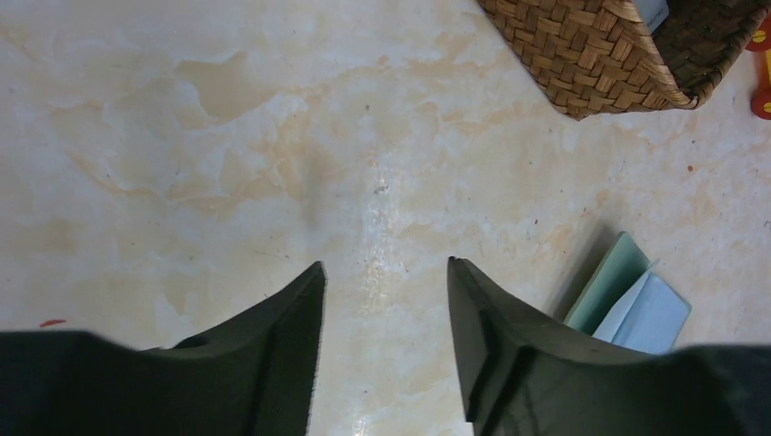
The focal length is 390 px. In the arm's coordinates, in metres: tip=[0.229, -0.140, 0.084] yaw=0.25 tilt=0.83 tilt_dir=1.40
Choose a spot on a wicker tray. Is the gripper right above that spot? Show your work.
Wicker tray: pixel (611, 68)
Spot straight below the gripper: (337, 237)
Offset right in the picture ≈ 0.129 m
Offset up in the picture ≈ 0.089 m
Picture right, in the arm's axes = (cos(yaw), sin(yaw)) = (cos(0.25), sin(0.25)) = (0.969, 0.247)
Picture up, in the arm's axes = (-sin(yaw), cos(yaw)) = (-0.247, 0.969)
Move = offset right · picture right + offset up · picture up = 0.129 · (0.969, 0.247) + 0.089 · (-0.247, 0.969) = (0.103, 0.118) m
Target = tip + move = (0.229, -0.140) + (0.103, 0.118) = (0.332, -0.022) m
Distance to move = √(0.103² + 0.118²) = 0.157 m
Lined up (within 0.02 m)? 0.157 ≥ 0.02, so no
